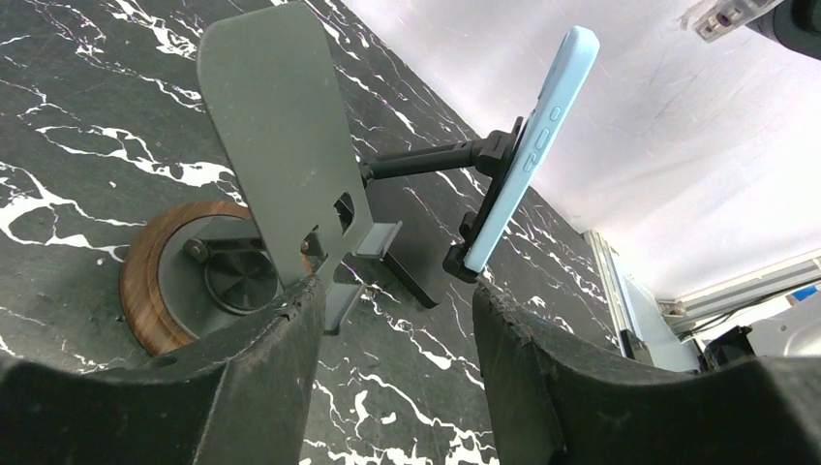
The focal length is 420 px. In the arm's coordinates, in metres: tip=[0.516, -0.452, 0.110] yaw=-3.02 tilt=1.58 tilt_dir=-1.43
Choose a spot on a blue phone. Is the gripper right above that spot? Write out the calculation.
Blue phone: pixel (577, 53)
Going straight down, the gripper lands at: (267, 364)
Offset right in the picture ~ 0.039 m
Offset up in the picture ~ 0.108 m
Picture right, in the arm's axes = (cos(yaw), sin(yaw)) = (cos(-3.02), sin(-3.02)) = (-0.993, -0.121)
Picture up, in the arm's axes = (-sin(yaw), cos(yaw)) = (0.121, -0.993)
Move = offset right * picture right + offset up * picture up = 0.039 * (-0.993, -0.121) + 0.108 * (0.121, -0.993) = (-0.026, -0.112) m
Target = tip + move = (0.516, -0.452) + (-0.026, -0.112) = (0.490, -0.564) m
Distance to move = sqrt((-0.026)**2 + (-0.112)**2) = 0.115 m
Lined up (within 0.02 m)? 0.115 >= 0.02, so no
